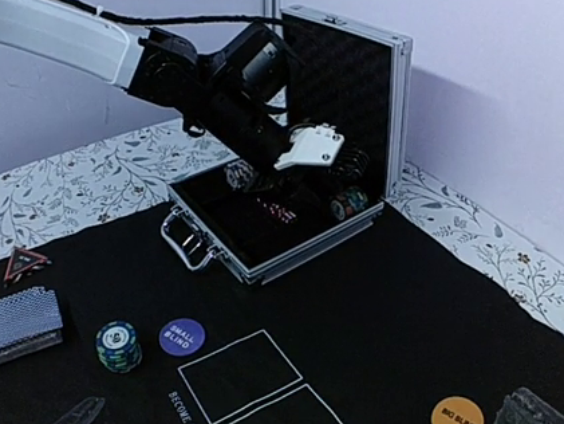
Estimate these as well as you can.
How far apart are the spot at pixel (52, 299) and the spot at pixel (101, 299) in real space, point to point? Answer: 55 millimeters
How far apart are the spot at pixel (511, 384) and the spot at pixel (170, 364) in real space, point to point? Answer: 327 millimeters
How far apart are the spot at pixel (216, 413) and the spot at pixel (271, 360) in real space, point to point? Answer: 76 millimeters
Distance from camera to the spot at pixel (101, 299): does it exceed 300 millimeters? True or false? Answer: True
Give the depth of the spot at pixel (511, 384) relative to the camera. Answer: 379 millimeters
